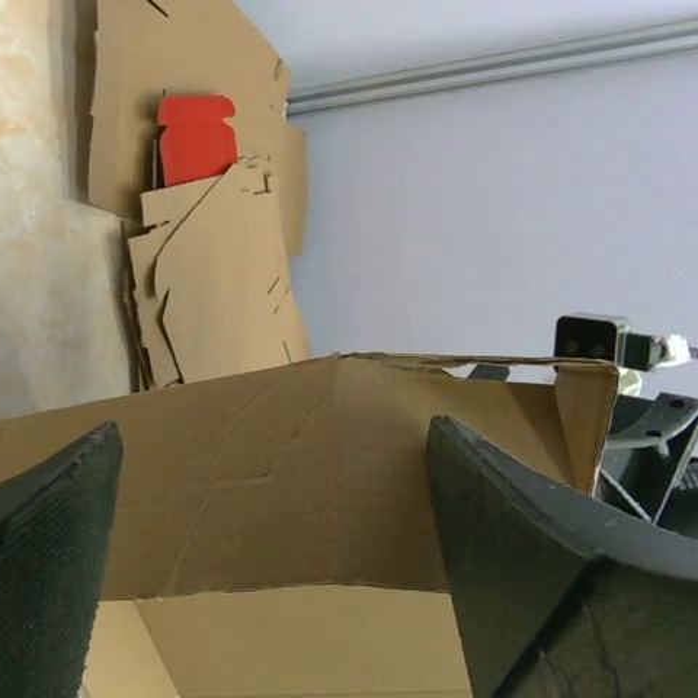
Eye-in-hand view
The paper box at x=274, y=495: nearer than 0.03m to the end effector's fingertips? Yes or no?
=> yes
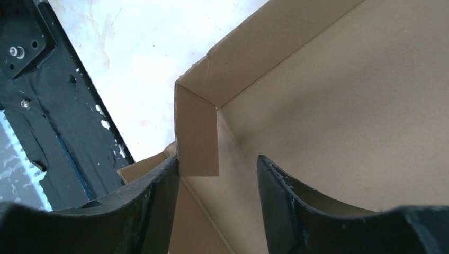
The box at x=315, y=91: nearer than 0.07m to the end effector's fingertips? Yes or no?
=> no
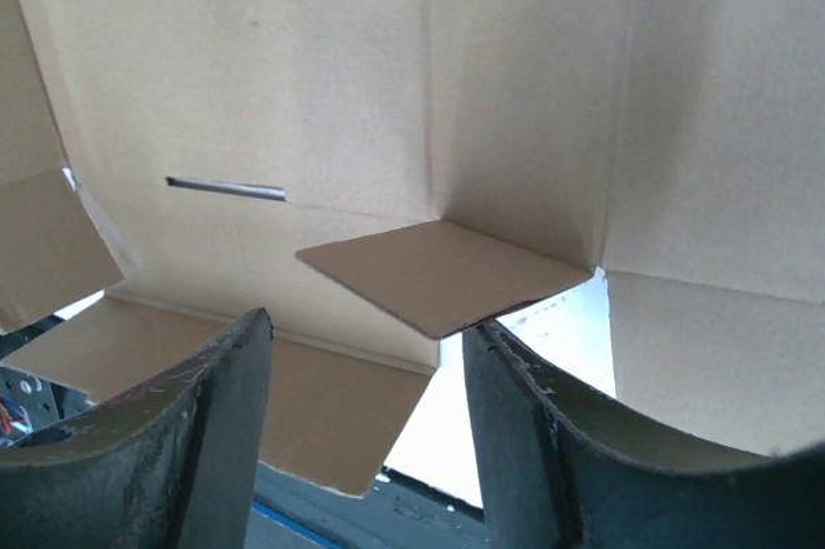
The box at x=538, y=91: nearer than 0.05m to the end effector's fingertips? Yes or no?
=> no
